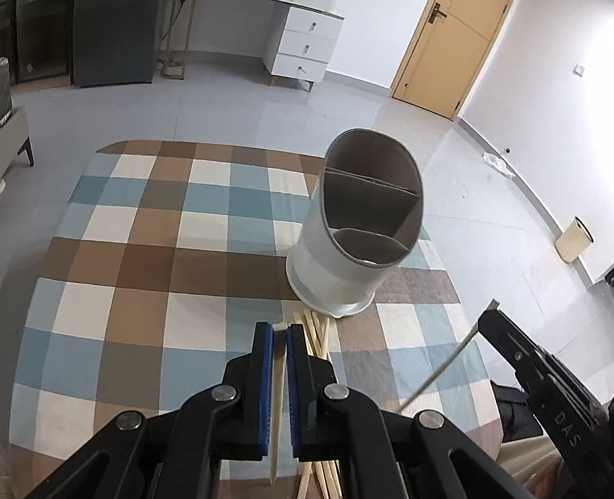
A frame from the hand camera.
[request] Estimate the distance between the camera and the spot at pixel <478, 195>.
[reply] The camera is 1.651 m from the spot at pixel <478, 195>.
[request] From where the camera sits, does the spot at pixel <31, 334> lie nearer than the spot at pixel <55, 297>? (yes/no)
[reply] yes
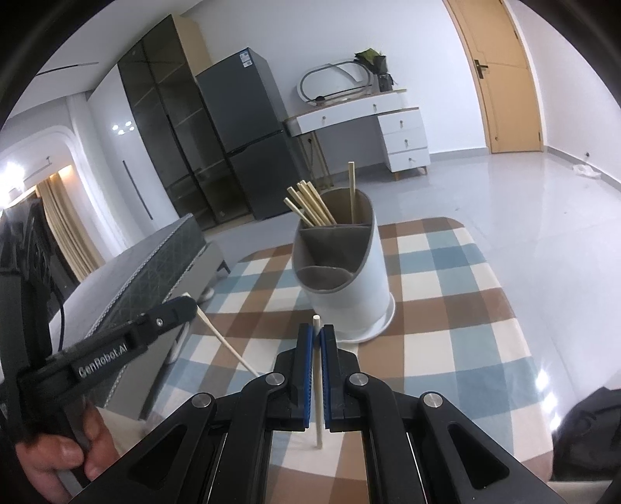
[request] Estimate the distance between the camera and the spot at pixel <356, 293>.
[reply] The camera is 0.258 m from the spot at pixel <356, 293>.
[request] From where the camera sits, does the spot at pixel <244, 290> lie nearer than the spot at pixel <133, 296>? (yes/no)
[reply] yes
